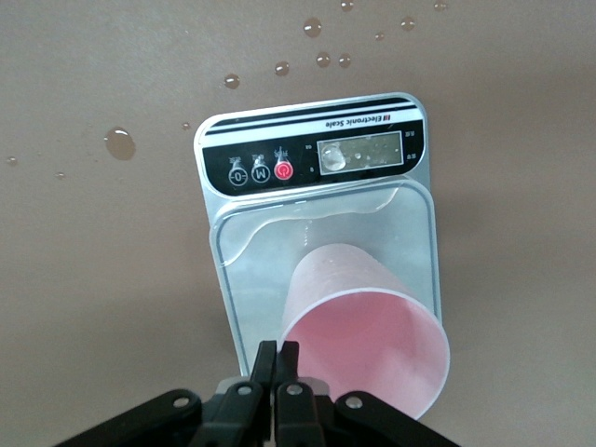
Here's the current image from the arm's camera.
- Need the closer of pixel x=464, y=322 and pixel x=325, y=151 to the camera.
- The nearer one is pixel x=325, y=151.
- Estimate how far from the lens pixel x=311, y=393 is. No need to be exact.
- Roughly 0.11 metres from the viewpoint.
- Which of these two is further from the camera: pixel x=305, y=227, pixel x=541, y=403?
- Pixel x=541, y=403 sits farther back.
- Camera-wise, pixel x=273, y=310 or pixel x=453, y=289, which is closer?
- Pixel x=273, y=310, it seems.
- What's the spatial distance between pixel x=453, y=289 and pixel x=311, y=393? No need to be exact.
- approx 0.20 metres
